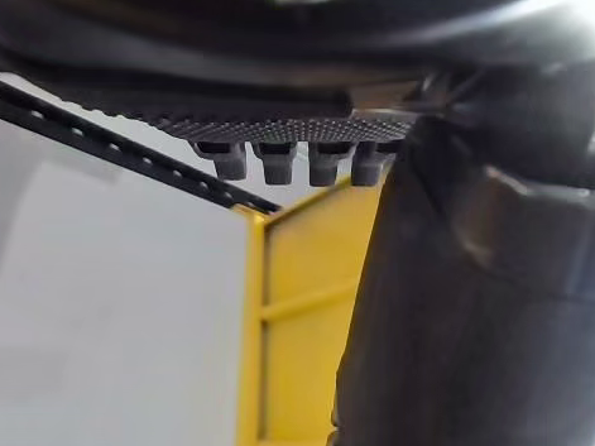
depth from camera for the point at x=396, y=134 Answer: 6.6 cm
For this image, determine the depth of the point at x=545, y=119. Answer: 4.3 cm
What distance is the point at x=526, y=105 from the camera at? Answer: 4.3 cm
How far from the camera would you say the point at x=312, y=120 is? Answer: 5.7 cm
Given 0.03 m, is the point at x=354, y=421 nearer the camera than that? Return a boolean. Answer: False
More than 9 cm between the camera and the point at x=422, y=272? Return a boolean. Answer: False
